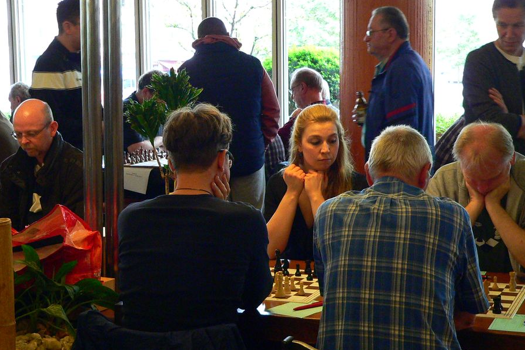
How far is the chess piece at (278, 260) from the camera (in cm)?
425.2
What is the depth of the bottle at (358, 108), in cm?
587.5
